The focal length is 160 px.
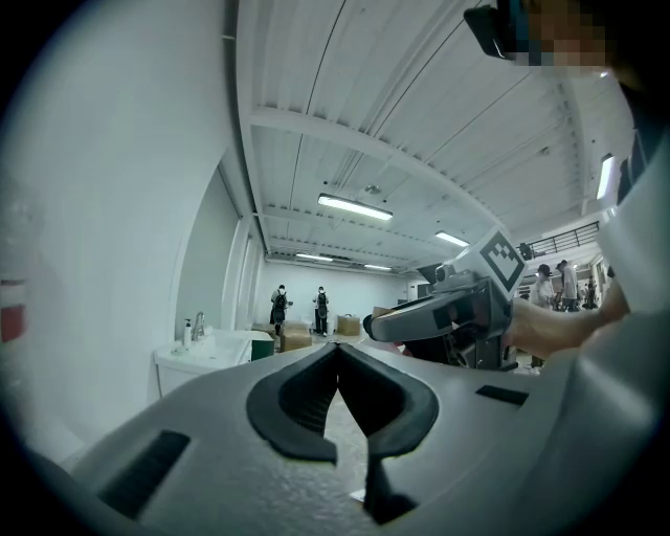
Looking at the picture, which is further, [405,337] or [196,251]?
[196,251]

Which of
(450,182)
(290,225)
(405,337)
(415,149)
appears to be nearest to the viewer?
(405,337)

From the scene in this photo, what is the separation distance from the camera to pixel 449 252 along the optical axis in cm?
443.4

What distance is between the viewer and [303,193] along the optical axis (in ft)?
8.217

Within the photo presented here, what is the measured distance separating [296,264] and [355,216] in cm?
267.7

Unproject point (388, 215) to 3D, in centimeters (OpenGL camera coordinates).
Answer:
(86.7, 81.4, -238.2)

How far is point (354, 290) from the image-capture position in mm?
5450

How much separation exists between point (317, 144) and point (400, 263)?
476.9cm

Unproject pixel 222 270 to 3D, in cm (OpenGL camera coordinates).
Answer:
(-172.6, -7.3, -212.8)

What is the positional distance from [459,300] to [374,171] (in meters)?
2.275

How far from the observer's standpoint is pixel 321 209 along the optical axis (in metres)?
3.000

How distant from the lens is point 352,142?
1317 mm

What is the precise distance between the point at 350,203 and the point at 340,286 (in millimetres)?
3566

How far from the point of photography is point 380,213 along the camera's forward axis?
7.669 ft

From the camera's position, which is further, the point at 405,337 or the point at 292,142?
the point at 292,142

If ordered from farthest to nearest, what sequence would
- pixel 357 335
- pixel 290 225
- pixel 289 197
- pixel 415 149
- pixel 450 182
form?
pixel 357 335
pixel 290 225
pixel 289 197
pixel 450 182
pixel 415 149

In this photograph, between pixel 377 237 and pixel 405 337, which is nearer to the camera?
pixel 405 337

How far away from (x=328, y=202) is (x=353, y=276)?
3.630m

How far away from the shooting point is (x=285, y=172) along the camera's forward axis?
2.013 m

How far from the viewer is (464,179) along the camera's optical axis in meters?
1.738

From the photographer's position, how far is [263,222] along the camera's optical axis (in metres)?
3.101

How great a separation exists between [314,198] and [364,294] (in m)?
3.926

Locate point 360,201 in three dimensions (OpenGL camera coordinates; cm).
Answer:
(44.7, 111.4, -258.7)
